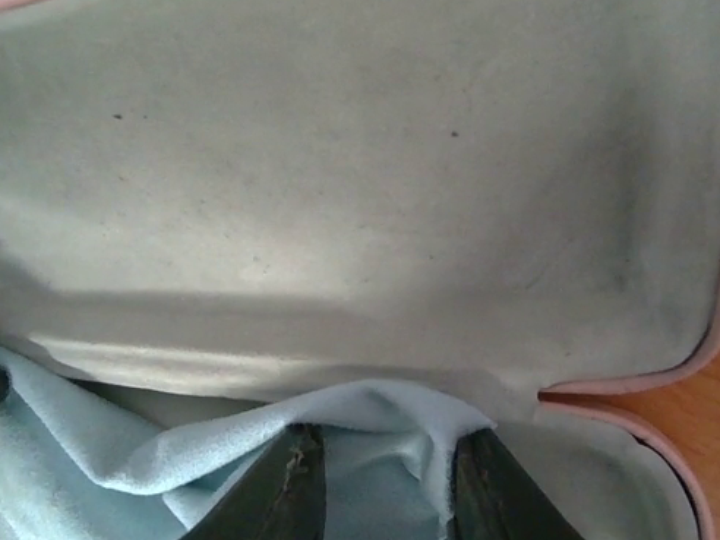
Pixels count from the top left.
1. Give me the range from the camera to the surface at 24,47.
About 10.4 centimetres
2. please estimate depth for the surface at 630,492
About 8.4 centimetres
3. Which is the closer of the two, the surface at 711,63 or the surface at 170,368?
The surface at 711,63
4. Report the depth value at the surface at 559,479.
About 8.6 centimetres
